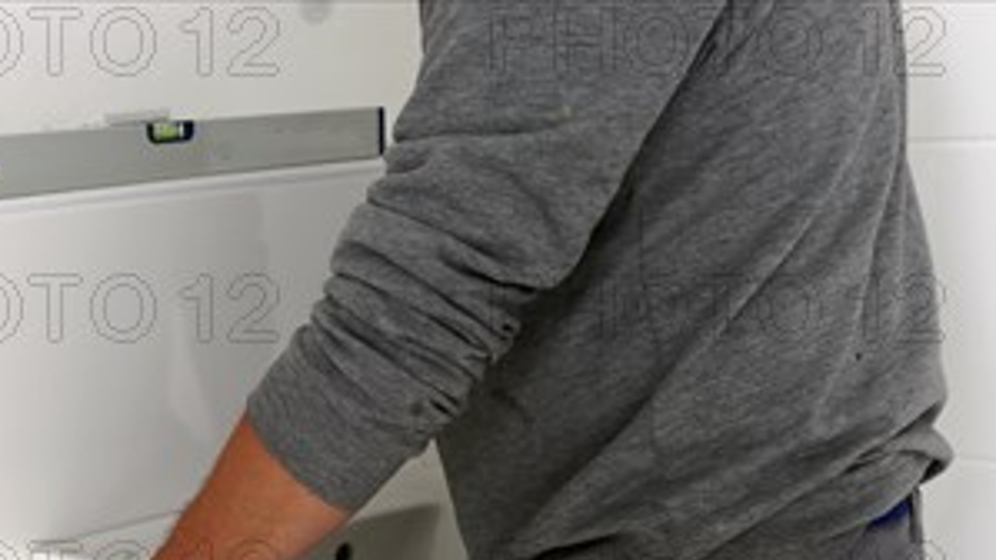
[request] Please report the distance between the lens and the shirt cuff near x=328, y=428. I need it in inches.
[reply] From the lens, the shirt cuff near x=328, y=428 is about 58.5 inches away.
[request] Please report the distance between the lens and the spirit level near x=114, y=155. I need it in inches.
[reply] From the lens, the spirit level near x=114, y=155 is about 67.5 inches away.
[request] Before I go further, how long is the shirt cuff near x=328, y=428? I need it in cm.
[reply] The span of the shirt cuff near x=328, y=428 along its longest direction is 9.3 centimeters.
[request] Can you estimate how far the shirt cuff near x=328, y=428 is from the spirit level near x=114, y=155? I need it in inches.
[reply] Taking depth into account, the spirit level near x=114, y=155 and the shirt cuff near x=328, y=428 are 13.0 inches apart.
